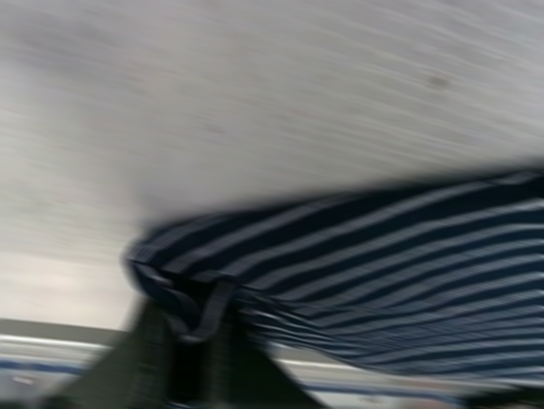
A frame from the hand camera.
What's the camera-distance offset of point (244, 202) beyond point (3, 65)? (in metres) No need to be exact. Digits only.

0.04

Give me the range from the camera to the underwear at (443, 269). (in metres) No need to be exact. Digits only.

0.12

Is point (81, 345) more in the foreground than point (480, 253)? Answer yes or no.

no

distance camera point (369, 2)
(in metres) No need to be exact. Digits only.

0.07

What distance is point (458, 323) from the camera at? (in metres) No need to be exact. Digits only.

0.14

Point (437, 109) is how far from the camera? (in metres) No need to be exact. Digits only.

0.09

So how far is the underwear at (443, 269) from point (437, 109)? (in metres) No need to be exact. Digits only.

0.05

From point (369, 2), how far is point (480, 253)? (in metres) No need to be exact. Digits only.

0.07

